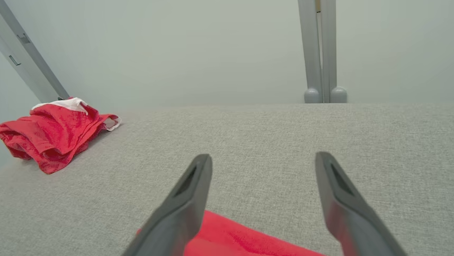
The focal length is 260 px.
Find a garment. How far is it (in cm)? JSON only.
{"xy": [50, 135], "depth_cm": 40.5}
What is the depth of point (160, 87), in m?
0.851
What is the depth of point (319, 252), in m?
0.204
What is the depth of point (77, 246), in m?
0.264
